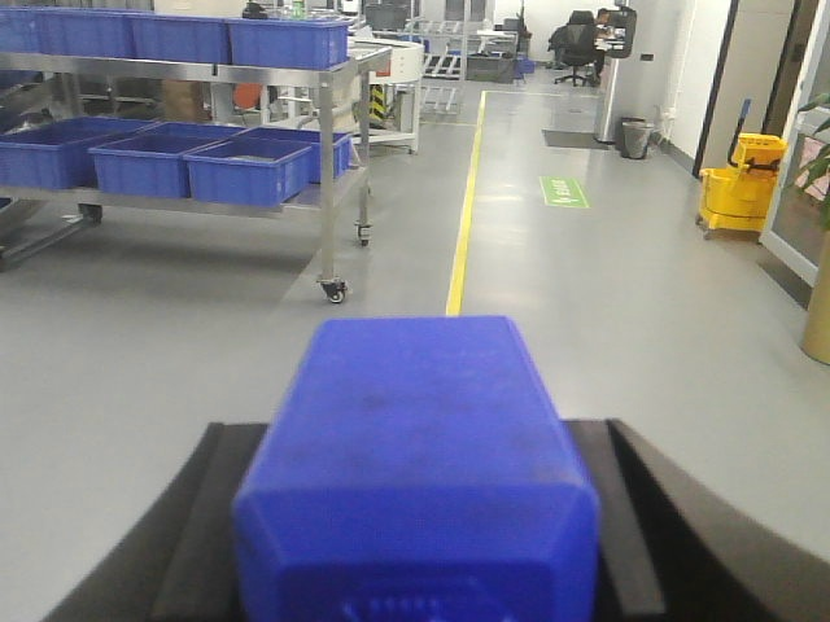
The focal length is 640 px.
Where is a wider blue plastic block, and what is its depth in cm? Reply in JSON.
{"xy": [416, 489], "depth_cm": 7.6}
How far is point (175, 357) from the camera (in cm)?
206.1
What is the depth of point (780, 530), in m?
1.445
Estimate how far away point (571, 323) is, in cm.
239.0
